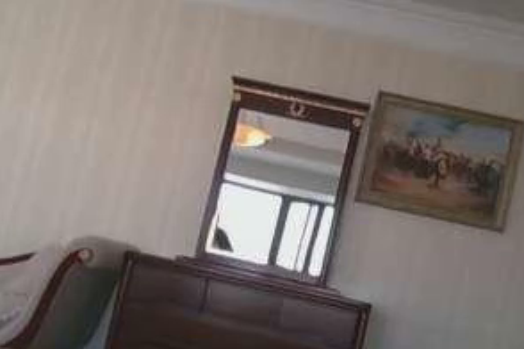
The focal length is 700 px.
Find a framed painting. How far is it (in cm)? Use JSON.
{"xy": [439, 161], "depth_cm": 374.3}
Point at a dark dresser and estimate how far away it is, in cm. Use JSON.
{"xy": [277, 335], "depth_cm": 321.1}
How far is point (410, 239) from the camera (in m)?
3.721
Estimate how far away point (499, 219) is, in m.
3.717
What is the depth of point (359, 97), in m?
3.785
